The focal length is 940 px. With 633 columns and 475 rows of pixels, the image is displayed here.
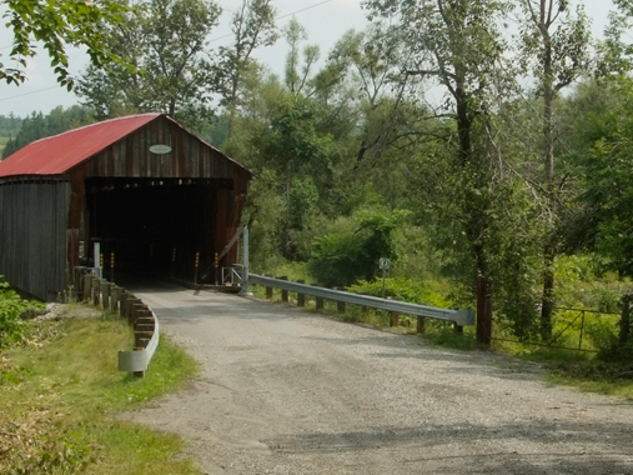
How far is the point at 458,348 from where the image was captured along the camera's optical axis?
16.2 metres

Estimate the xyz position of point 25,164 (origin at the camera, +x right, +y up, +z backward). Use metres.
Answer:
(-9.22, 2.32, -30.03)

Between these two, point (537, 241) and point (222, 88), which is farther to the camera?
point (222, 88)

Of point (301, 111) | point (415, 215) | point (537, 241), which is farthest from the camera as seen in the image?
point (301, 111)

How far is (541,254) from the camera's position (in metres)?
18.8

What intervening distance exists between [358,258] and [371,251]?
0.52m

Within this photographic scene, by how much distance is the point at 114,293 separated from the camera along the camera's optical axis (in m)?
19.7

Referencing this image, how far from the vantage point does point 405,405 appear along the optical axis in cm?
1054

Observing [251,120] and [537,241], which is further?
[251,120]

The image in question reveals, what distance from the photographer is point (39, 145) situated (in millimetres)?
35772

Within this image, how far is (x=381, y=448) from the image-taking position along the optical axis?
8538 mm

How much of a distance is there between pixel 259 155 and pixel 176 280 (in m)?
17.7

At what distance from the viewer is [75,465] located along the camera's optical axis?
7.75 m

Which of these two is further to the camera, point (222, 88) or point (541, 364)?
point (222, 88)

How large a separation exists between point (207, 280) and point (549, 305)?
39.0ft

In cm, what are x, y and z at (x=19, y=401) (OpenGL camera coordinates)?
(-326, -180, -1041)

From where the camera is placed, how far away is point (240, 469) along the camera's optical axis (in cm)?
796

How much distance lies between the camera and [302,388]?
38.6ft

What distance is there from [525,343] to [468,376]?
388 cm

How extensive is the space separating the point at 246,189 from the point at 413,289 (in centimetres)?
561

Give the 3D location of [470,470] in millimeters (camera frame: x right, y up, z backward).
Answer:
(1245, -1887, -7617)

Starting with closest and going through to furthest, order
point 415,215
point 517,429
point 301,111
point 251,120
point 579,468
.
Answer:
point 579,468
point 517,429
point 415,215
point 301,111
point 251,120

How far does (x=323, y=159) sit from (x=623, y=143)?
32.9 meters
